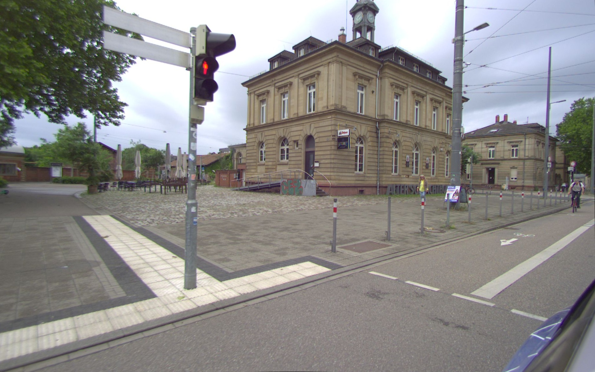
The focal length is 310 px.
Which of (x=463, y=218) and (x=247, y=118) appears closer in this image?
(x=463, y=218)

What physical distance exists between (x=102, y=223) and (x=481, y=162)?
6347 centimetres

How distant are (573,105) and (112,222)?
76956 mm

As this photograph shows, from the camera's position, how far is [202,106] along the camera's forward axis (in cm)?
423

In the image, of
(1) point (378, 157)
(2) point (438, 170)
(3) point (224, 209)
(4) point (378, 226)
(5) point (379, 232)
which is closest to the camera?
(5) point (379, 232)

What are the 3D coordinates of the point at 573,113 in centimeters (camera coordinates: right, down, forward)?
(5413, -1291, 5957)

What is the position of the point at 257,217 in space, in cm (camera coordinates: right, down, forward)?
(-133, 125, 1135)

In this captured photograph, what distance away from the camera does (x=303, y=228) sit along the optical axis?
9.22 metres

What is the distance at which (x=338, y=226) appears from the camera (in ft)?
32.1

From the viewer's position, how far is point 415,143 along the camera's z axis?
27.2 m

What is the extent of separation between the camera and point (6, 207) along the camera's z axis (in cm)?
1394

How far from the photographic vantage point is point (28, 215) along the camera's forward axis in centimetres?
1141

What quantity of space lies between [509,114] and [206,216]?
66.0m

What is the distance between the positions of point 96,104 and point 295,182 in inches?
620

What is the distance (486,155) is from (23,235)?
65.6 m

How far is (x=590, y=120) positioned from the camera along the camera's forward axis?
182ft

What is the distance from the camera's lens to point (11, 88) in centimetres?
1258

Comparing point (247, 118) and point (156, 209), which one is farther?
point (247, 118)

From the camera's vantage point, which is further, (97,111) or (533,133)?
(533,133)

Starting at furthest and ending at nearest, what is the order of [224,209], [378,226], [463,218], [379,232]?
[224,209] > [463,218] > [378,226] > [379,232]

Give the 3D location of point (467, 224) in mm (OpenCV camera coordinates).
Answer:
(6020, 1405, 10628)

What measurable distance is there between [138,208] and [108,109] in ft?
43.5

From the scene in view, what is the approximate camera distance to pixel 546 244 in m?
7.76
